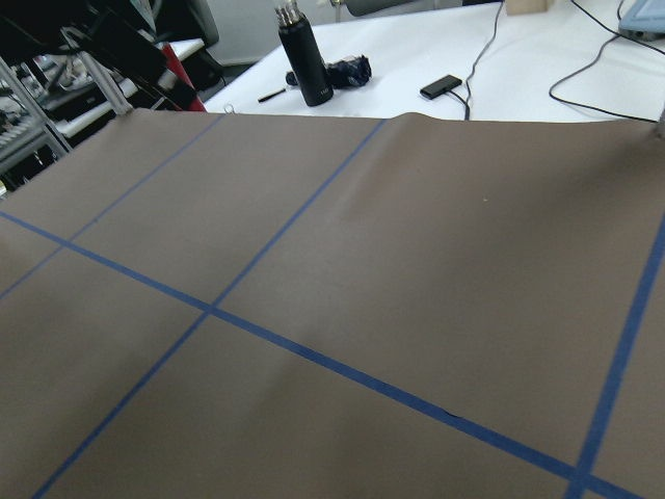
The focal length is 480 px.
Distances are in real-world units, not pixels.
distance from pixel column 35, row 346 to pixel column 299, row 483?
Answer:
Close to 38.1 centimeters.
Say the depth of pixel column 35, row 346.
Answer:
I'd estimate 56.2 centimeters.
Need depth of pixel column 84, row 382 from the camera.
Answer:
50.6 centimeters.
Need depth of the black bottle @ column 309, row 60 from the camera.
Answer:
Roughly 86.0 centimeters from the viewpoint.
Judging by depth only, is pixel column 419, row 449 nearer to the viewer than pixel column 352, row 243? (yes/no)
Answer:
yes
